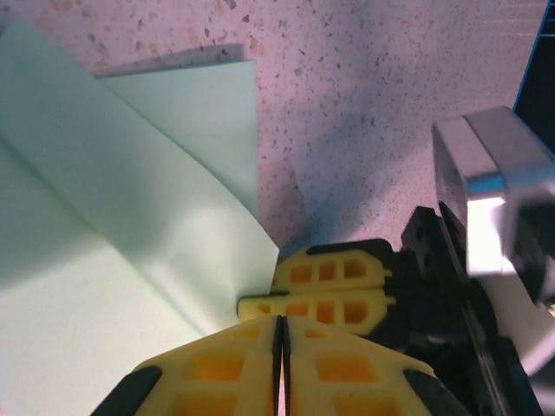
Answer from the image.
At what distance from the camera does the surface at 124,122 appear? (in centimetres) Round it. Somewhere near 9 cm.
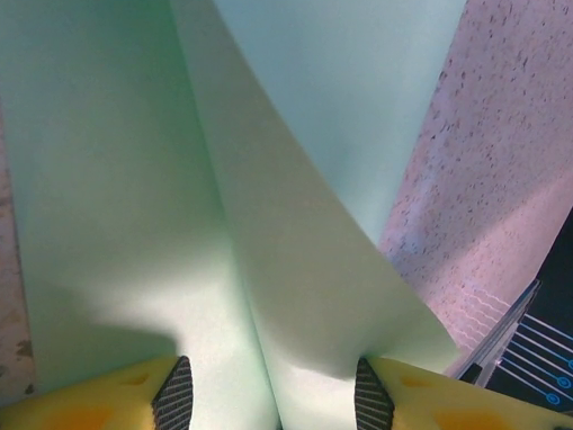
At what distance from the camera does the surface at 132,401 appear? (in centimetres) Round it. Somewhere near 7 cm.
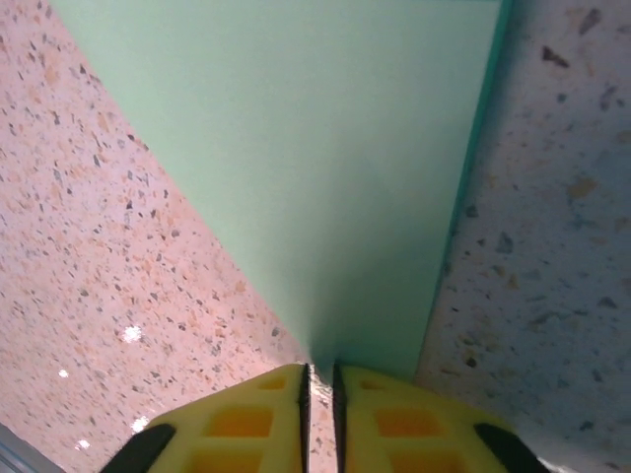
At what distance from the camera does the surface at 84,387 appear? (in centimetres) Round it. Somewhere near 16 cm.
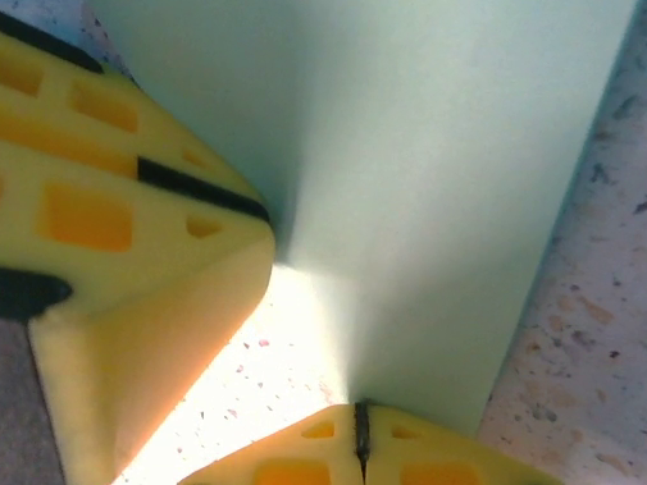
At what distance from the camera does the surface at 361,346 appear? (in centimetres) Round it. Somewhere near 9 cm.
